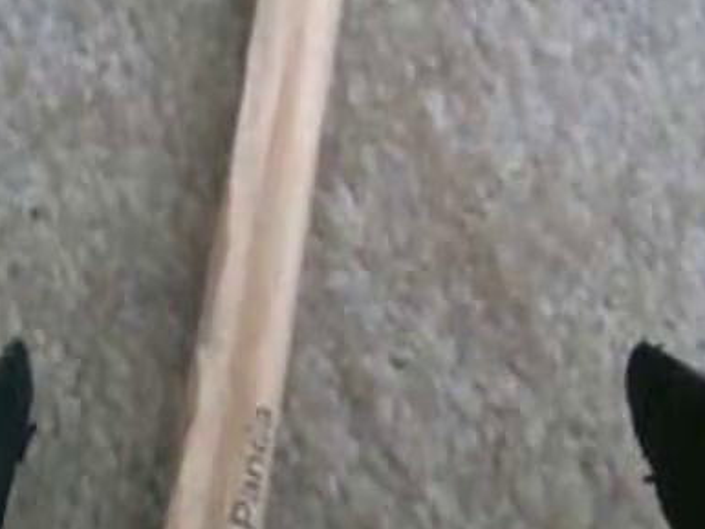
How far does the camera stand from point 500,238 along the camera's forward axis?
170mm

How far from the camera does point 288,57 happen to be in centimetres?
15.3

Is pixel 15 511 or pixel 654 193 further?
pixel 654 193

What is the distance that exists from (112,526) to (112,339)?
0.024 m

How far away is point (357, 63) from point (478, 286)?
41mm

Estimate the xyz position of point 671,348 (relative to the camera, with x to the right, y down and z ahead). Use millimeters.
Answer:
(59, 12, 171)

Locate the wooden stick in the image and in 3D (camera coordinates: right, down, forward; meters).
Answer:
(240, 476), at (-0.016, 0.023, 0.126)

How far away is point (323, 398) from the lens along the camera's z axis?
15.0cm

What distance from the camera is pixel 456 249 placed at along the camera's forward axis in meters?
0.167

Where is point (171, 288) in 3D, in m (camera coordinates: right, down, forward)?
(-0.032, 0.003, 0.151)

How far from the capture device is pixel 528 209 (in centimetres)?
17.4

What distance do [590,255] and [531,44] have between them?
3.7 centimetres

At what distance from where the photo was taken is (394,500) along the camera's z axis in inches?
5.78

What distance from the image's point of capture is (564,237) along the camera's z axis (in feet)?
0.571

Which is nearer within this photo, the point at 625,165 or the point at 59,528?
the point at 59,528

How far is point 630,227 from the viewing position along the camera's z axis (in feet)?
0.586
